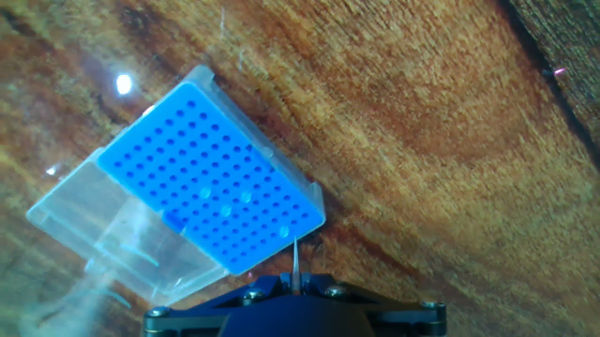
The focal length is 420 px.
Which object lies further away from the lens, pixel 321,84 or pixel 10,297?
pixel 10,297
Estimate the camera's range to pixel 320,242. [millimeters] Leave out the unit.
332
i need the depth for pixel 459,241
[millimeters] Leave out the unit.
331
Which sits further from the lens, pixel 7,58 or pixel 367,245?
pixel 367,245
